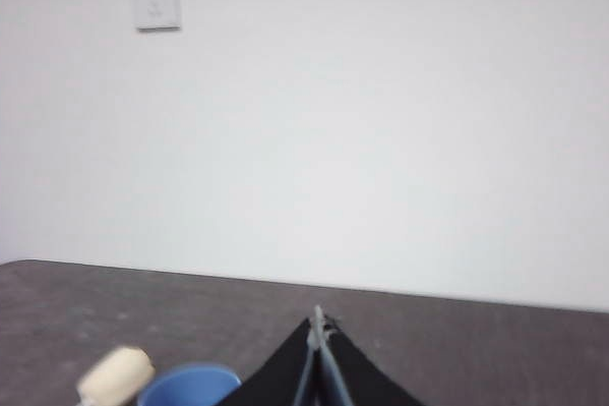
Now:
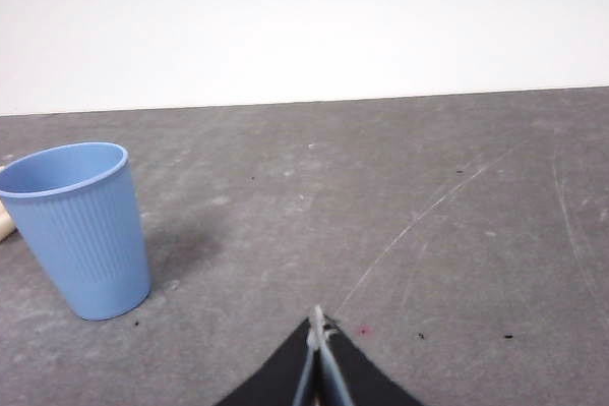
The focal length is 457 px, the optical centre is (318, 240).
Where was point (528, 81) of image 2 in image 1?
[580, 304]
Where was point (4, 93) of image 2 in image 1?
[125, 251]
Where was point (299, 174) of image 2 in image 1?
hidden
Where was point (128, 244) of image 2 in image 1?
out of view
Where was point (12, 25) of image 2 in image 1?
[146, 204]
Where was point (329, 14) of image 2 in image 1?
[403, 229]
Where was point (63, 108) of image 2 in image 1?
[170, 269]
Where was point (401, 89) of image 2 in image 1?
[461, 293]
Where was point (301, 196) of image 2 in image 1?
out of view
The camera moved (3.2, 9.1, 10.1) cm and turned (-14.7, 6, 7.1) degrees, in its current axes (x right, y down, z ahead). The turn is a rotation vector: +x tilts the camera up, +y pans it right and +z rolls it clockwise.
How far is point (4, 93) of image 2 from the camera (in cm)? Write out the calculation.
Same point in image 1: (125, 251)
Lens distortion: small
Corrected for the turn = (125, 251) rotated by (14.7, -6, -7.1) degrees = (56, 159)
Disparity in y = 159 − 93 = 66 px
Pixels from centre = 159 − 240 = -81 px
Depth = (focal length × move down − pixels from centre × move ahead) / disparity = (457 × 9.1 − (-81) × 10.1) / 66 = (4158.7 − (-818.1)) / 66 = 4976.8 / 66 = 75.4 cm
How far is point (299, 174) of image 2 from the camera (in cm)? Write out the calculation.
Same point in image 1: hidden, so can't triangulate
Depth ≈ 51.6 cm
